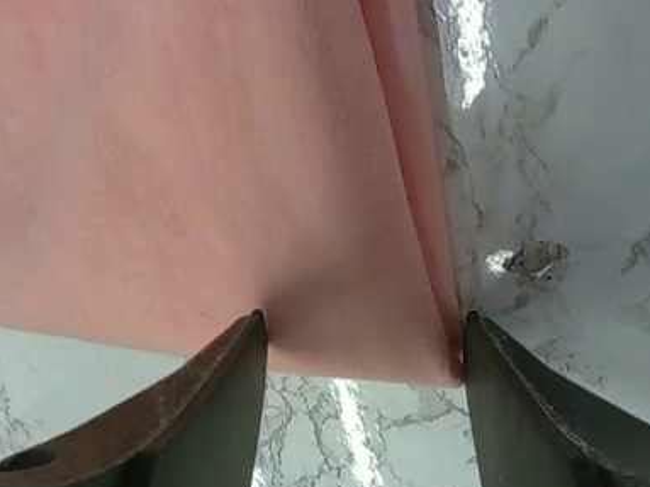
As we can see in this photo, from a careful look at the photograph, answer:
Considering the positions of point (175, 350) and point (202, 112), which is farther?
point (175, 350)

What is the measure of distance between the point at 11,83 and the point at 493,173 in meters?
0.123

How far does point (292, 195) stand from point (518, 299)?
0.173 ft

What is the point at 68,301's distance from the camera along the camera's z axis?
0.624ft

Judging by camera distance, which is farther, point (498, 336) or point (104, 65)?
point (104, 65)

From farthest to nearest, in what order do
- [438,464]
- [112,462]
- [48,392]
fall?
[48,392] > [438,464] > [112,462]

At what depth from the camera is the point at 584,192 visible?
12.2 cm

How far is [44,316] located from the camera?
0.199 meters

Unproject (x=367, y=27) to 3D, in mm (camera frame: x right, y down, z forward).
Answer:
(8, -40, 122)

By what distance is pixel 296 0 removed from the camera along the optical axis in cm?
12.0

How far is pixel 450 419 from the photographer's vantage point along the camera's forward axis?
16.6cm

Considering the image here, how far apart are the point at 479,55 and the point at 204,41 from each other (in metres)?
0.055

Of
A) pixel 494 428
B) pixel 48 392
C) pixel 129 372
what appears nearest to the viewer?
pixel 494 428

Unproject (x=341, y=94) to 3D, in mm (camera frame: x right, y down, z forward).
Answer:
(3, -28, 125)

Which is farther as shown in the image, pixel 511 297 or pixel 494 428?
pixel 511 297

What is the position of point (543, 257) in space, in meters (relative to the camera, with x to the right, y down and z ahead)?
(0.045, 0.003, 0.132)

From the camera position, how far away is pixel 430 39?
0.124 metres

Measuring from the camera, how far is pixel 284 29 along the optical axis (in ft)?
0.405

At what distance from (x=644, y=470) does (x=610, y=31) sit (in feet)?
0.242

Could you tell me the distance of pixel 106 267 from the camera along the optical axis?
0.177m

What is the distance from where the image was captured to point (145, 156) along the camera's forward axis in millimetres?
157

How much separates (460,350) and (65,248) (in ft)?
0.355

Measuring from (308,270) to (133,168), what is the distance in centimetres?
5.0
